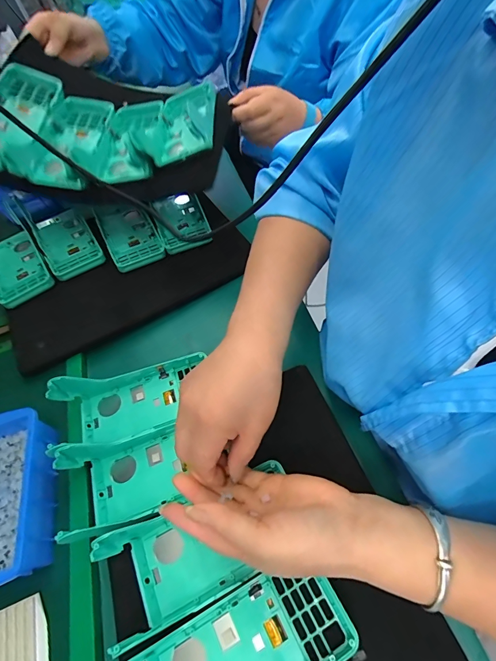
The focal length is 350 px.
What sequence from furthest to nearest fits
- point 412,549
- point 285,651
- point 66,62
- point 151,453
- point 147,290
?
point 66,62 → point 147,290 → point 151,453 → point 285,651 → point 412,549

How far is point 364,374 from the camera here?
261 millimetres

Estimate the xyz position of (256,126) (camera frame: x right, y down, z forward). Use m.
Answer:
(0.012, -0.281, 0.481)

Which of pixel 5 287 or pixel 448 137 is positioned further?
pixel 5 287

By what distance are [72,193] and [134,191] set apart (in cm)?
10.5

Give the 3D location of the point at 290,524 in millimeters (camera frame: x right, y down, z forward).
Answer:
(28, 128, 229)

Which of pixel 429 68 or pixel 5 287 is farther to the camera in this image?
pixel 5 287

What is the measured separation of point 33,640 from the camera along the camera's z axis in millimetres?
293

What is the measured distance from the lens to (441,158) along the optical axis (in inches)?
8.19

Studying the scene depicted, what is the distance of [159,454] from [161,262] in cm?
27.0

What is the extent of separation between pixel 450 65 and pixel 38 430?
0.439m

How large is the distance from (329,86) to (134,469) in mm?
699

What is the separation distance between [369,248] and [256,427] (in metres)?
0.160

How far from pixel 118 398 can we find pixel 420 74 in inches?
15.50

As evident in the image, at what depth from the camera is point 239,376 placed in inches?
10.35

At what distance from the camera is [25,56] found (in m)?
0.496

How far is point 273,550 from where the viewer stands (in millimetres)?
221

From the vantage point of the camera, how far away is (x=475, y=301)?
184mm

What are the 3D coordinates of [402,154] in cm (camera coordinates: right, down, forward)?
(9.9, -11.3, 22.4)

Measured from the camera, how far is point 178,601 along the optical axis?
29.1cm

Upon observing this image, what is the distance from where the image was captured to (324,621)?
0.900 feet

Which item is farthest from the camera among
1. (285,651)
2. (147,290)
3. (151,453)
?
(147,290)

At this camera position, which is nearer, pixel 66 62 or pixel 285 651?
pixel 285 651
